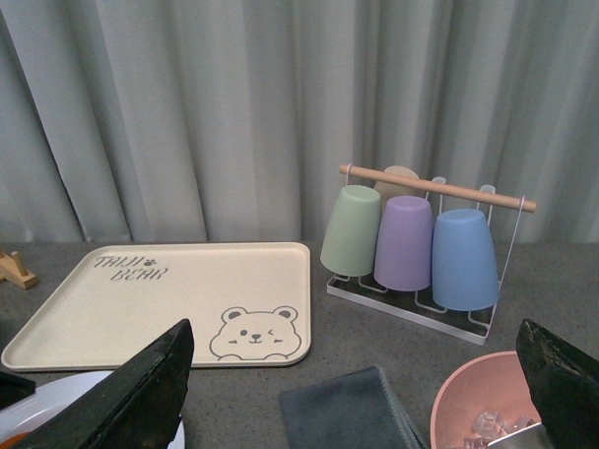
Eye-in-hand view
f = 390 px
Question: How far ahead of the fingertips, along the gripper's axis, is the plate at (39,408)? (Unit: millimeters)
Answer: approximately 181mm

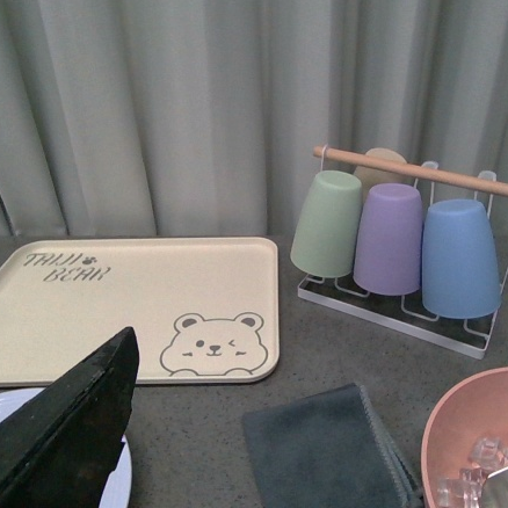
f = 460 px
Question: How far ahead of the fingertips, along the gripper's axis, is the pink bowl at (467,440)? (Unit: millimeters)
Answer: approximately 157mm

